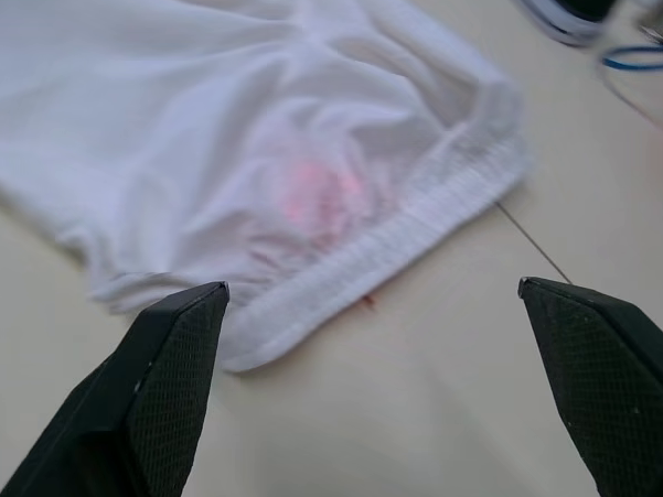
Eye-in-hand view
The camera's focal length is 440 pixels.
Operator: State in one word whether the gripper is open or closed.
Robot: Open
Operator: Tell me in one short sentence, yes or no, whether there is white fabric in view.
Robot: Yes, there is white fabric in view.
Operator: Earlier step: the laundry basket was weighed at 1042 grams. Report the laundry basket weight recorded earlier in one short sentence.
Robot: The laundry basket weighed 1042 grams.
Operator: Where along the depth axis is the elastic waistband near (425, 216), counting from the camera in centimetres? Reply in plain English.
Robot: From the viewpoint of this photo, the elastic waistband near (425, 216) is 23 cm away.
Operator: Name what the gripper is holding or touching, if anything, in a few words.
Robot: Nothing at the moment
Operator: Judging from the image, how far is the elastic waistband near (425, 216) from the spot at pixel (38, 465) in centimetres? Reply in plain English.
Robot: The vector from the elastic waistband near (425, 216) to the spot at pixel (38, 465) has a length of 21 cm.
